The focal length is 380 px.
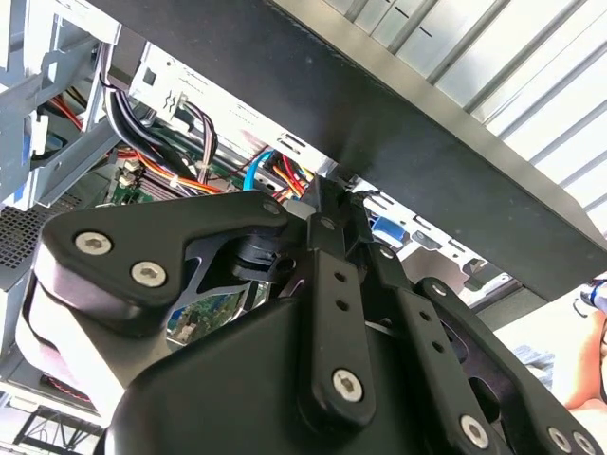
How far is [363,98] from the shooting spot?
135 millimetres

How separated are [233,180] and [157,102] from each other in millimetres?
110

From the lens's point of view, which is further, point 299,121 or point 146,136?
point 146,136

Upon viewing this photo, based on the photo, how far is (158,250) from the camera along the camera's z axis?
7.7cm

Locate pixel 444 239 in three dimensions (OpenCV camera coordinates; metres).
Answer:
(0.067, 0.007, 0.177)

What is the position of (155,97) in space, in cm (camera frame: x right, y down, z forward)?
(-10.6, -9.3, 26.9)

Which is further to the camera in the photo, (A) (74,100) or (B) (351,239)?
(A) (74,100)

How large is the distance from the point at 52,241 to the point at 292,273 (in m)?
0.063

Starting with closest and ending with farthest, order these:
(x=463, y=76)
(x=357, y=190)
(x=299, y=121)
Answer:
(x=299, y=121), (x=357, y=190), (x=463, y=76)

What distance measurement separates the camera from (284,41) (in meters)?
0.127

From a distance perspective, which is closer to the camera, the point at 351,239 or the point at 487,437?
the point at 487,437

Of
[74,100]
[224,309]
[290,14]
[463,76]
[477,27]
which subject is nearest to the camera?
[290,14]

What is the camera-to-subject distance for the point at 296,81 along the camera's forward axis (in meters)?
0.135

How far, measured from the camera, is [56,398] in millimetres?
364

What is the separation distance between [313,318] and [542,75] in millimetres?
306

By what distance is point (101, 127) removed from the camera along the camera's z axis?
0.848 ft

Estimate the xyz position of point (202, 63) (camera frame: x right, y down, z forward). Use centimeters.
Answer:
(-3.6, -5.9, 13.5)

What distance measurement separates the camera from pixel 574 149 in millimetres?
315

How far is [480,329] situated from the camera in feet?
0.349

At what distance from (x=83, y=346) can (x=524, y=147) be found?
13.94 inches

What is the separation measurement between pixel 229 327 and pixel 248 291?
1.080 ft

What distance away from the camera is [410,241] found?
7.92 inches

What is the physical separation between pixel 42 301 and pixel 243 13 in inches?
4.08
